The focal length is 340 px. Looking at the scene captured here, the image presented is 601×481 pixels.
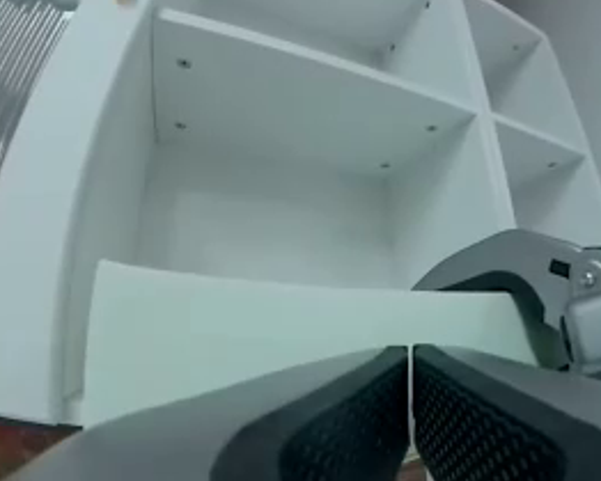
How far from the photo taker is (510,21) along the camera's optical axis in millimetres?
518

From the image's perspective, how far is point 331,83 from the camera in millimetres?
360

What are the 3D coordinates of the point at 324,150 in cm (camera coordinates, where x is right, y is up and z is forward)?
(3.2, 13.3, 50.4)

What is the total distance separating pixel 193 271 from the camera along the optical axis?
48.5cm

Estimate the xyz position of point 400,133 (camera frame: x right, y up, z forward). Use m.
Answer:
(0.134, 0.147, 0.449)

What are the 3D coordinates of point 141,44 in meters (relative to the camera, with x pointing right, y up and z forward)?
(-0.150, 0.164, 0.281)

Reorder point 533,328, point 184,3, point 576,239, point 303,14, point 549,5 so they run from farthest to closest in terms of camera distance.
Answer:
point 549,5 > point 303,14 > point 576,239 > point 184,3 > point 533,328

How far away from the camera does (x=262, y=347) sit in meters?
0.102

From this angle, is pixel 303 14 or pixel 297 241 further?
pixel 303 14

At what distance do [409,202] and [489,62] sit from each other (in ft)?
1.424

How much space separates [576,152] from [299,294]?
0.602m

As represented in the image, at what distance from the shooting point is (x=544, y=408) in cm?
5.5

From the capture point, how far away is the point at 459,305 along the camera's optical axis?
0.130m

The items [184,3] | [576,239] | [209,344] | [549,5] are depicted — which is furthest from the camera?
[549,5]

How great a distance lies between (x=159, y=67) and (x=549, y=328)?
41.1 centimetres

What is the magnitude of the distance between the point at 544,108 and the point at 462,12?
28.6 cm

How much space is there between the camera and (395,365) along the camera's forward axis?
100 mm

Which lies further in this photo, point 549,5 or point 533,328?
point 549,5

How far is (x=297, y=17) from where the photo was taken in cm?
59.8

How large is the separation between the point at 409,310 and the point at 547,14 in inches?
52.01

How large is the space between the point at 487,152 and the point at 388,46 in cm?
40.9

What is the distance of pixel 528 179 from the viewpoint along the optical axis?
0.571 meters

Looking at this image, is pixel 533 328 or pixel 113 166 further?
pixel 113 166
